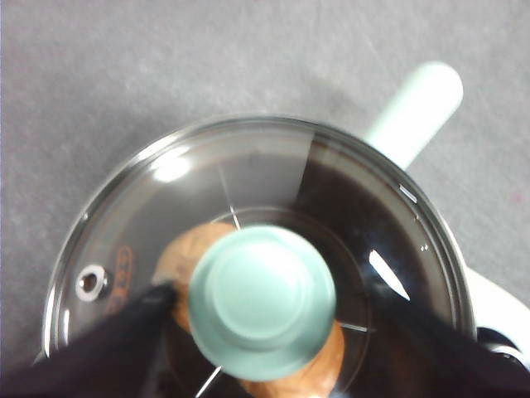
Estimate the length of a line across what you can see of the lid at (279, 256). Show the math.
Real size ≈ 15.2 cm
Endpoints: (60, 256), (459, 256)
Apparent size = 459 - 60 = 399 px
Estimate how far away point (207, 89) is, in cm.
33.8
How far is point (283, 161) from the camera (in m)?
0.170
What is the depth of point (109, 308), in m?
0.151
